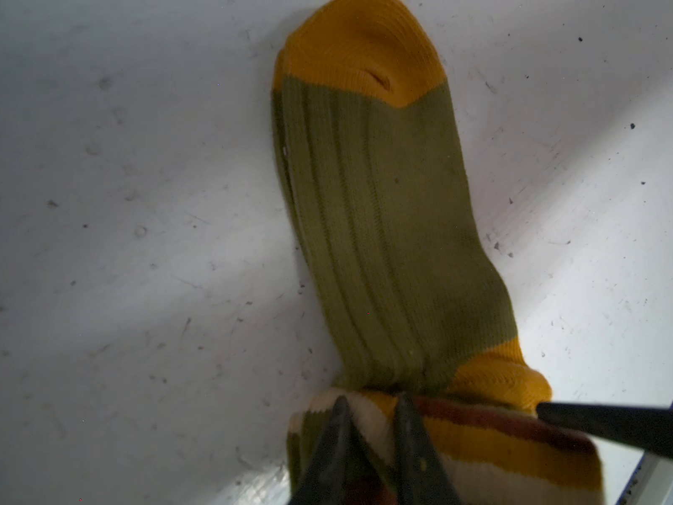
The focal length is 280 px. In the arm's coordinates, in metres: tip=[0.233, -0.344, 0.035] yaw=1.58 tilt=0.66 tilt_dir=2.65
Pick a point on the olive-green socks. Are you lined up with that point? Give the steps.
Olive-green socks: at (388, 219)
Spot straight below the gripper: (368, 410)
Gap right in the picture ≈ 0.014 m
Gap up in the picture ≈ 0.063 m
Picture right, in the arm's axes = (cos(yaw), sin(yaw)) = (cos(1.58), sin(1.58)) = (-0.009, 1.000)
Picture up, in the arm's axes = (-sin(yaw), cos(yaw)) = (-1.000, -0.009)
Move = gap right × picture right + gap up × picture up = 0.014 × (-0.009, 1.000) + 0.063 × (-1.000, -0.009) = (-0.063, 0.013) m
New position = tip + move = (0.233, -0.344) + (-0.063, 0.013) = (0.170, -0.331) m
Distance to move = √((-0.063)² + 0.013²) = 0.064 m
Lined up (within 0.02 m)? 0.064 ≥ 0.02, so no
